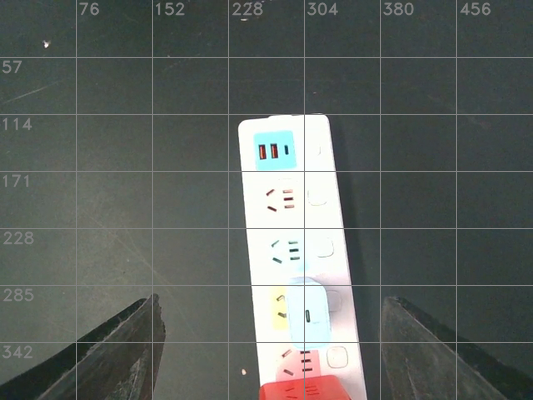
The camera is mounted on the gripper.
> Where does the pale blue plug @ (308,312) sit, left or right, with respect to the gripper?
Easy: right.
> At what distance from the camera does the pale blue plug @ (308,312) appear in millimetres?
It's 209 millimetres away.
